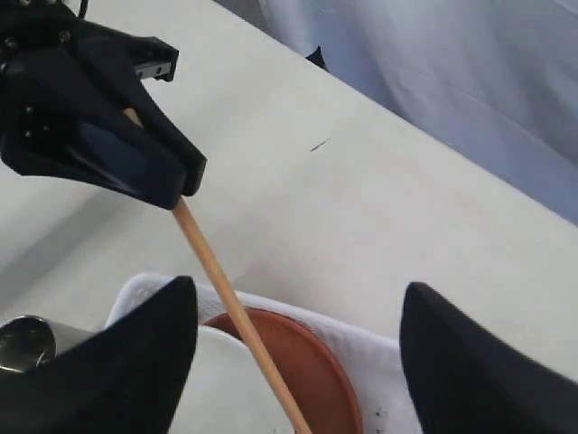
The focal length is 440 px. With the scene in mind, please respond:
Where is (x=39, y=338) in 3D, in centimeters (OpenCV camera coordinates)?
(-19.1, 10.8, 34.5)

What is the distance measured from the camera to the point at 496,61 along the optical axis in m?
0.739

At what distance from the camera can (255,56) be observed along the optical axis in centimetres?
52.4

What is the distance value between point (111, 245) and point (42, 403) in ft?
1.364

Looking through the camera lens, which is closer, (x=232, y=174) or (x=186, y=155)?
(x=186, y=155)

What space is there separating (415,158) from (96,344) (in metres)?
0.378

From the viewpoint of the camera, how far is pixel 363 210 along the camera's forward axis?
40.7 centimetres

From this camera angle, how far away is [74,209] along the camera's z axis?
47.7 centimetres

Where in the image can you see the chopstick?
[227,293]

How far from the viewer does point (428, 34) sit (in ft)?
2.559

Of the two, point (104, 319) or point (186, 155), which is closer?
point (186, 155)

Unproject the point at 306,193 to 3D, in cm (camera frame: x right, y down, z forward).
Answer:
(1.8, -0.5, 42.7)

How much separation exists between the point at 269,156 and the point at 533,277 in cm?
25.7

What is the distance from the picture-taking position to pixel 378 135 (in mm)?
439

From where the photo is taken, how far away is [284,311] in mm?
303

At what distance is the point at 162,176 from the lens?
0.179 m

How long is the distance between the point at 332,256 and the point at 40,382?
1.109ft

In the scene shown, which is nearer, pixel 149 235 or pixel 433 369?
pixel 433 369
